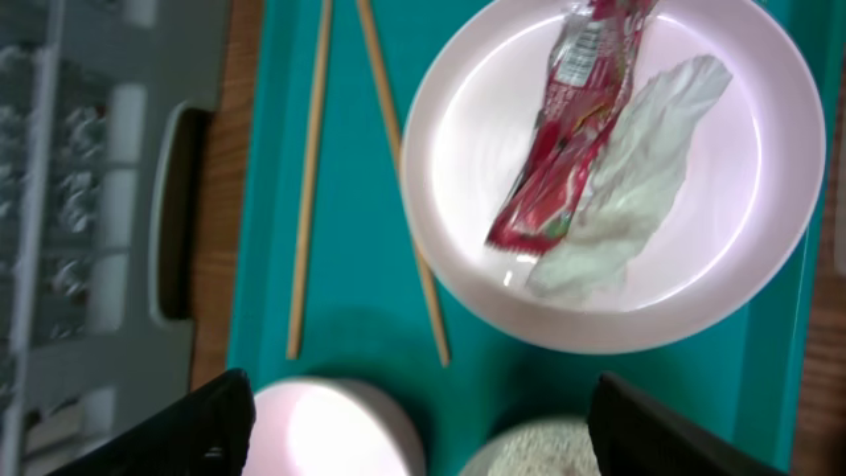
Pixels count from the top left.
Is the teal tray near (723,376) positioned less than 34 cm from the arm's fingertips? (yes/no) Yes
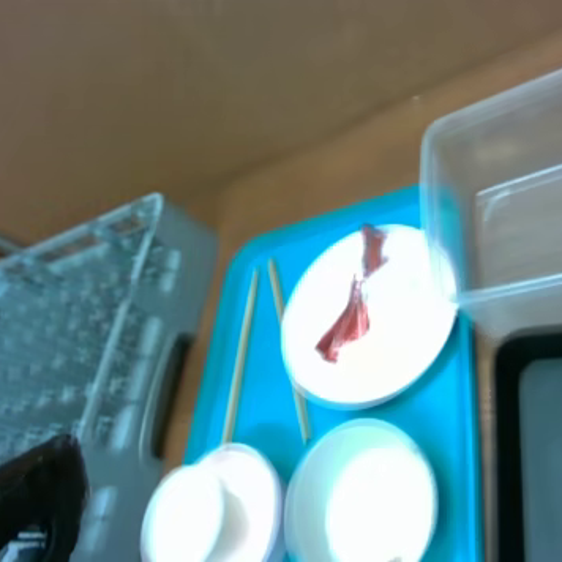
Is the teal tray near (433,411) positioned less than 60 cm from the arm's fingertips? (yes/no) Yes
